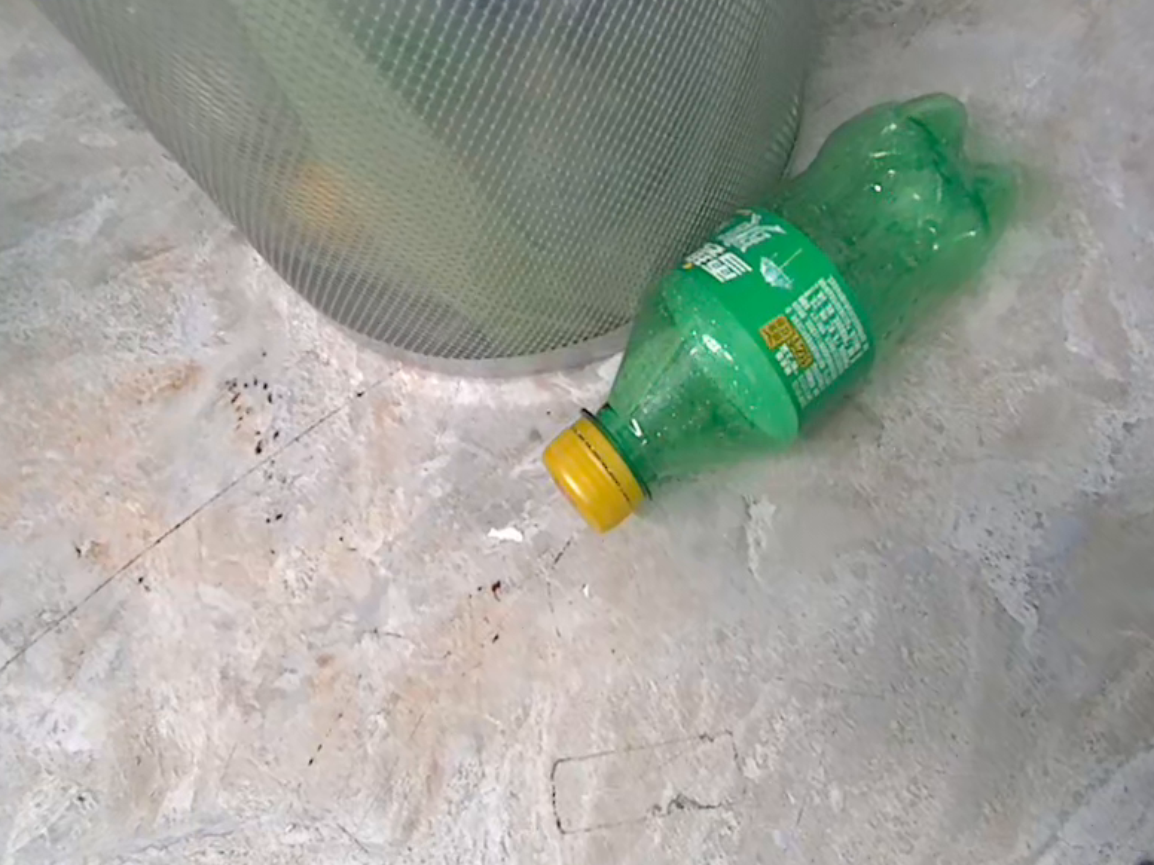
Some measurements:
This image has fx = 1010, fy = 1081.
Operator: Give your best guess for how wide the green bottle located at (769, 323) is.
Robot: Around 0.056 metres across.
